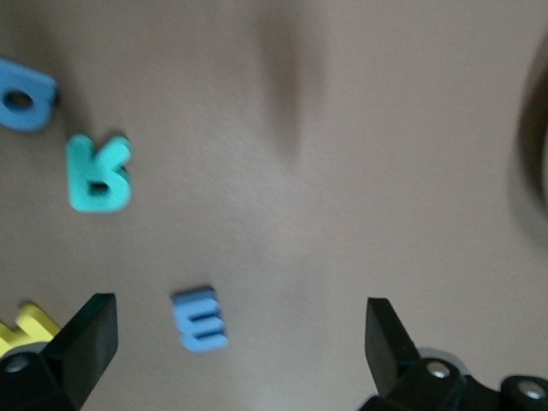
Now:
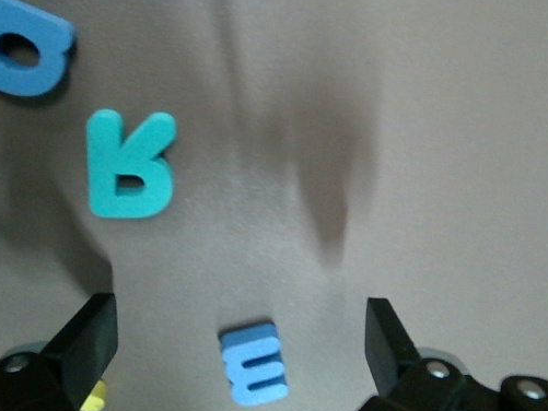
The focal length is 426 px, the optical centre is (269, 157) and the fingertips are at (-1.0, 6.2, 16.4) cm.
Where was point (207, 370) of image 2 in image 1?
[162, 323]
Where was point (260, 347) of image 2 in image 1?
[204, 307]
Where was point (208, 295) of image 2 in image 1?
[162, 267]
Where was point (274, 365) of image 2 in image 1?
[215, 321]
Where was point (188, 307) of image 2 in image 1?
[147, 276]
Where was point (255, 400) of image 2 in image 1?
[200, 347]
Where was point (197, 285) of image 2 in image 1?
[154, 259]
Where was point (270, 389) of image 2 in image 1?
[212, 339]
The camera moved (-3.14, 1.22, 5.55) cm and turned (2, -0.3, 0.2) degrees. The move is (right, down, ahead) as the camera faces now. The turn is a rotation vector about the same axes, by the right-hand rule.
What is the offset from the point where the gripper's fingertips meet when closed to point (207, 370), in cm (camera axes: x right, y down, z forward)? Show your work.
In image 1: (162, 323)
Lens distortion: small
With the camera's turn undone = (162, 323) rotated by (-2, 0.3, -0.2) degrees = (163, 341)
Parallax in x = 163 - 207 = -44 px
Pixels from centre = 163 - 269 = -106 px
Depth = (focal length × move right - pixels from centre × move ahead) / parallax = (426 × (-3.14) - (-106) × 5.55) / (-44) = (-1337.64 - (-588.3)) / (-44) = -749.34 / (-44) = 17.0 cm
Right of the camera = (x - centre x) × depth / focal length = (207 - 269) × 17.0 / 426 = -2.5 cm
Down from the camera = (y - centre y) × depth / focal length = (370 - 157) × 17.0 / 426 = 8.5 cm
Offset = (right, down, depth) - fingertips = (-2.5, 8.5, 17.0) - (-1.0, 6.2, 16.4) = (-1.5, 2.3, 0.6) cm
Is that point where the fingertips would close? no
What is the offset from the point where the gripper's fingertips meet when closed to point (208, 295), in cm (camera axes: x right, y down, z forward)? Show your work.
In image 1: (162, 267)
Lens distortion: small
With the camera's turn undone = (162, 267) rotated by (-2, 0.3, -0.2) degrees = (164, 283)
Parallax in x = 164 - 208 = -44 px
Pixels from centre = 164 - 269 = -105 px
Depth = (focal length × move right - pixels from centre × move ahead) / parallax = (426 × (-3.14) - (-105) × 5.55) / (-44) = (-1337.64 - (-582.75)) / (-44) = -754.89 / (-44) = 17.2 cm
Right of the camera = (x - centre x) × depth / focal length = (208 - 269) × 17.2 / 426 = -2.5 cm
Down from the camera = (y - centre y) × depth / focal length = (295 - 157) × 17.2 / 426 = 5.6 cm
Offset = (right, down, depth) - fingertips = (-2.5, 5.6, 17.2) - (-1.0, 6.2, 16.4) = (-1.5, -0.6, 0.8) cm
Is that point where the fingertips would close? maybe
